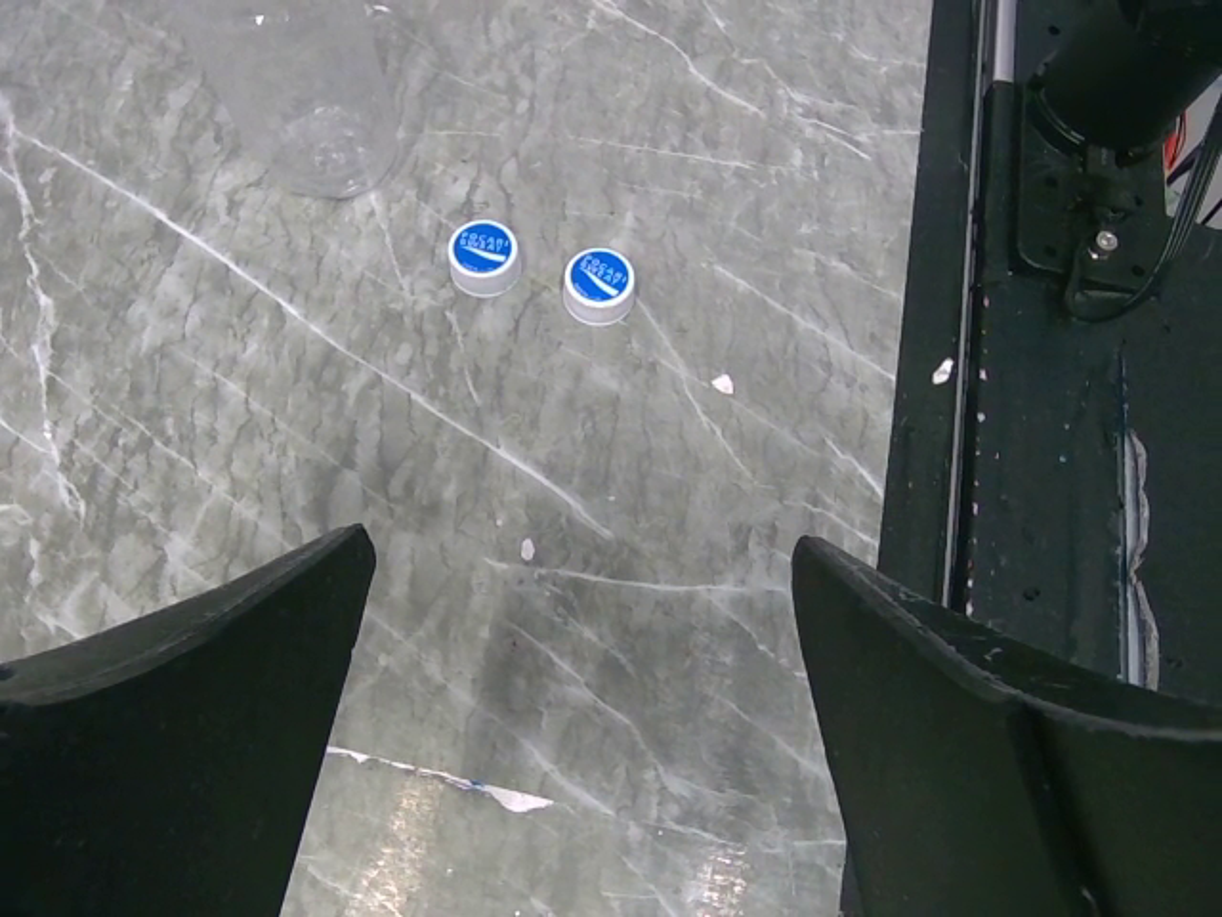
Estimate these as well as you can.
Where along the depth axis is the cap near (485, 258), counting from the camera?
12.2 inches.
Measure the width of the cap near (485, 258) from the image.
1.1 inches.
